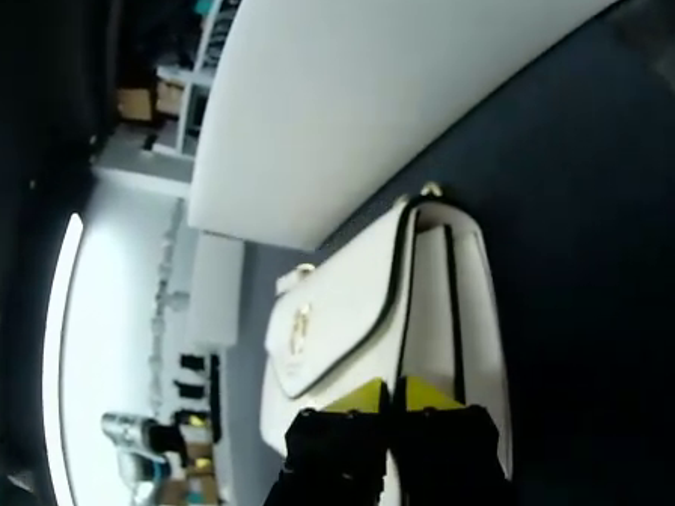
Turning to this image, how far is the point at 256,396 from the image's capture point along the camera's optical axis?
54.6 centimetres

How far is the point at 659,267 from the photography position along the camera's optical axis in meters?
0.065

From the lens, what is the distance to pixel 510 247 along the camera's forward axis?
129 mm

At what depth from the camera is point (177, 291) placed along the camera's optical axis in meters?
2.314

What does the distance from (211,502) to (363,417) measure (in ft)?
10.830

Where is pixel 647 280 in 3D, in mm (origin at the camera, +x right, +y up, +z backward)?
(102, -9, -69)

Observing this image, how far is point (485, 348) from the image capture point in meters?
0.119

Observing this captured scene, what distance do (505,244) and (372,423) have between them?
10.0 cm

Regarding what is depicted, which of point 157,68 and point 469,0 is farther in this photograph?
point 157,68

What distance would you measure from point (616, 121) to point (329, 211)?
23.8 centimetres

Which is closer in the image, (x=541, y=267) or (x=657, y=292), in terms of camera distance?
(x=657, y=292)

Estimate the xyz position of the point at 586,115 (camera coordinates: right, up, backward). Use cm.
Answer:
(10.4, 6.1, -9.7)

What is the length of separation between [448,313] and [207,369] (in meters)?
2.355

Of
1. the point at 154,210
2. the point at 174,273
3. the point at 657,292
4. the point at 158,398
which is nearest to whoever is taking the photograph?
the point at 657,292

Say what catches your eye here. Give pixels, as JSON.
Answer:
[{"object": "small gold clasp", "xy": [302, 326]}]

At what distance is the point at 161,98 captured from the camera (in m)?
2.794

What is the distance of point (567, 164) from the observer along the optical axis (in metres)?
0.106

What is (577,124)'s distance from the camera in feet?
0.333
